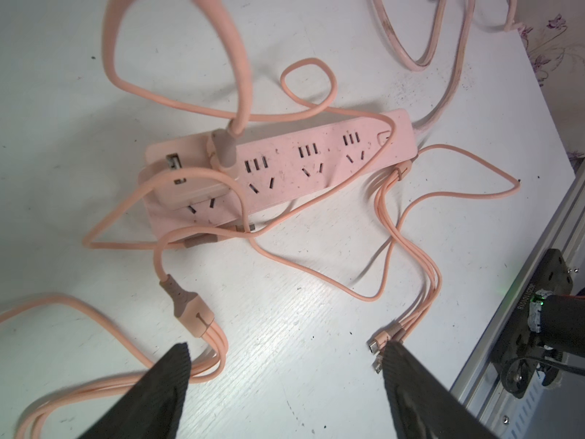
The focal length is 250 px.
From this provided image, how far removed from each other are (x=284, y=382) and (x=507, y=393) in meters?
0.304

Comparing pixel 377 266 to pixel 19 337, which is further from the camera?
pixel 377 266

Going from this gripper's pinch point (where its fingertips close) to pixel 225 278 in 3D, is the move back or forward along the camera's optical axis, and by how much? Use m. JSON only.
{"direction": "forward", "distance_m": 0.088}

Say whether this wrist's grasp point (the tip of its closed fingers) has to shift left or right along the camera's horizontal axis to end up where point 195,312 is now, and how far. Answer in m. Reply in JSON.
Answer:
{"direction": "left", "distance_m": 0.051}

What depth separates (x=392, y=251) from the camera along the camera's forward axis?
25.2 cm

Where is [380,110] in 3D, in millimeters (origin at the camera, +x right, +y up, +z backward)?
(90, 105, -253)

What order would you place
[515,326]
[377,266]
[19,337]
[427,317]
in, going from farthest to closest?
[515,326]
[427,317]
[377,266]
[19,337]

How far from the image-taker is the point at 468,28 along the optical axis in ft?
1.030

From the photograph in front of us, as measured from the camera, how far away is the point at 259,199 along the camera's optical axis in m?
0.169

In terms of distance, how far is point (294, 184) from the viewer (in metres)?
0.180

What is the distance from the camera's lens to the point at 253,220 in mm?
194

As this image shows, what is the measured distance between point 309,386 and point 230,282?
10.7cm

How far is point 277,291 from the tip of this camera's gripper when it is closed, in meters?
0.104

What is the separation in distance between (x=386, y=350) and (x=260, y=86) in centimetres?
19.3

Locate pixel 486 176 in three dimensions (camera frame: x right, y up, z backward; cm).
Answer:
(25.0, 5.2, -32.2)

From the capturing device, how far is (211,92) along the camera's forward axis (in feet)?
0.607

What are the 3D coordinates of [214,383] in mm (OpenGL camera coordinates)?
(-56, -111, -178)

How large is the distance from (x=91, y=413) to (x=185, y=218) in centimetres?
12.5

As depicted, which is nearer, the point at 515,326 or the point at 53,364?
the point at 53,364

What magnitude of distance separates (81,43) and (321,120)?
6.97 inches

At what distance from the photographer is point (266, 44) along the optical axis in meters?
0.205

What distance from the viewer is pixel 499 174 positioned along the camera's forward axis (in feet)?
1.092

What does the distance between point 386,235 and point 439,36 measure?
0.240m

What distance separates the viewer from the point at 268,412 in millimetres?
192

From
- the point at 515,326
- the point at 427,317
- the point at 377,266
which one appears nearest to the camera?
the point at 377,266

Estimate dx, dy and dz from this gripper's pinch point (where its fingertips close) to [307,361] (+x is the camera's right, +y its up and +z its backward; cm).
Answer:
(1.4, -6.2, -11.2)

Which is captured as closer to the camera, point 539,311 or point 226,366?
point 226,366
